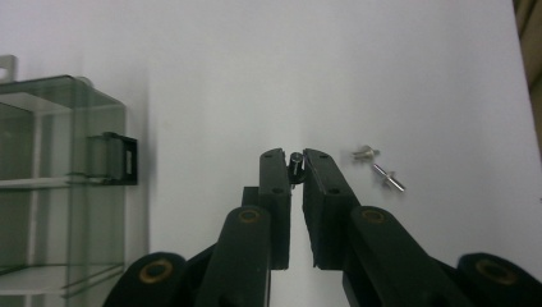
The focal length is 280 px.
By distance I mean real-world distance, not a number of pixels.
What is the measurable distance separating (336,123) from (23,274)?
0.192m

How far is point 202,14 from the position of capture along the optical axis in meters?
0.174

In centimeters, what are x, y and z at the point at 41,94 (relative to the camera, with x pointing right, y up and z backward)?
(-12.1, 3.2, -14.5)

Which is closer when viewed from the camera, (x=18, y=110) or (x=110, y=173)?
(x=110, y=173)

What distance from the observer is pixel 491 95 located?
14.6 cm

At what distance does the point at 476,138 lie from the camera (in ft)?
0.472

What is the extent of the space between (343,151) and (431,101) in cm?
5.4

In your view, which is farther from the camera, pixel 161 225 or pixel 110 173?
pixel 161 225

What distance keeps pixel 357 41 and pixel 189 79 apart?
0.102 metres

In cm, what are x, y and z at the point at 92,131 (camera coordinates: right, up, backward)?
(-8.9, 1.1, -13.7)

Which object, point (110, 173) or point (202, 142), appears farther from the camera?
point (202, 142)

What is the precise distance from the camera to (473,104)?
14.6 centimetres

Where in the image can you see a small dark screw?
[295,164]

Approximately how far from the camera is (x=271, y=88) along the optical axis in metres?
0.162

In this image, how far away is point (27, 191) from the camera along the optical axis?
0.552 feet

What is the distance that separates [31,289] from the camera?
0.132 meters

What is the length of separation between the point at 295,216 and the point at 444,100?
0.102 metres

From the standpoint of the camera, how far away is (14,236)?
0.524 ft
